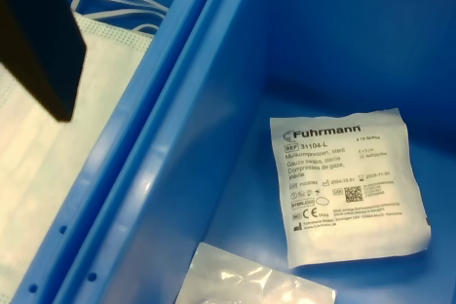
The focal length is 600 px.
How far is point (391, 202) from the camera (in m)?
0.308
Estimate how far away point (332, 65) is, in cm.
32.8
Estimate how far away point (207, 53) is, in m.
0.234
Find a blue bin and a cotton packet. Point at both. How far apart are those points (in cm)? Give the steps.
Blue bin: at (333, 16), depth ~ 29.5 cm
Cotton packet: at (349, 191), depth ~ 31.1 cm
Gap in the image plane ~ 8.9 cm
Depth gap = 31.1 - 29.5 = 1.6 cm
Straight-line distance = sqrt(gap in the image plane**2 + depth gap**2) = sqrt(8.9**2 + 1.6**2) = 9.0 cm
